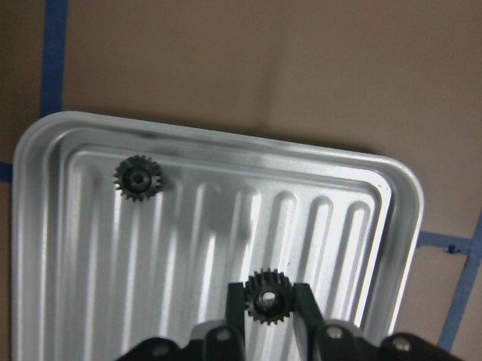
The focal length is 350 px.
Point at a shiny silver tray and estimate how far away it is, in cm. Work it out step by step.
Pixel: (392, 226)
Endpoints: (12, 236), (418, 236)
Size in the image = 418 - 12 = 406 px
True size ≈ 20.3 cm
Distance = focal length * true size / size in the image = 350 * 20.3 / 406 = 17.5 cm
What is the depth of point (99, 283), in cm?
18.5
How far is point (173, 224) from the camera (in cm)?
18.2
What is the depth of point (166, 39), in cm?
16.5
